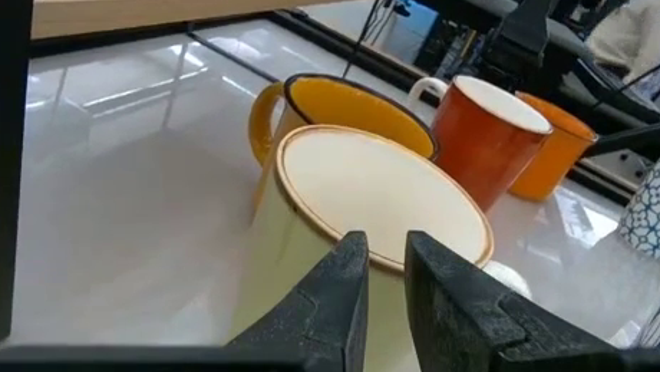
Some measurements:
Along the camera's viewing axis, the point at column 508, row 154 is 368mm out.
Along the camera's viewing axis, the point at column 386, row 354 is 189mm out.
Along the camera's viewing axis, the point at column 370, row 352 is 183mm out.
